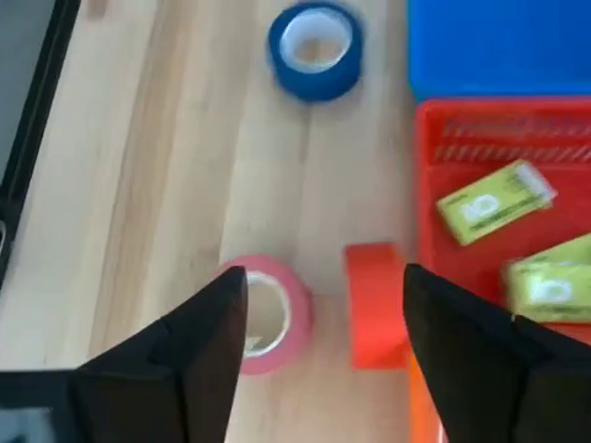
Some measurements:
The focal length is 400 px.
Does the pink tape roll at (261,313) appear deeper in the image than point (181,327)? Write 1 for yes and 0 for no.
1
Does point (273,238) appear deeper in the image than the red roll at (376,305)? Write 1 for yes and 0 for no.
1
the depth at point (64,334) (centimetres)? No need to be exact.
About 24 centimetres.
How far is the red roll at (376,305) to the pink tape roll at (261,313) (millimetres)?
About 81 millimetres.
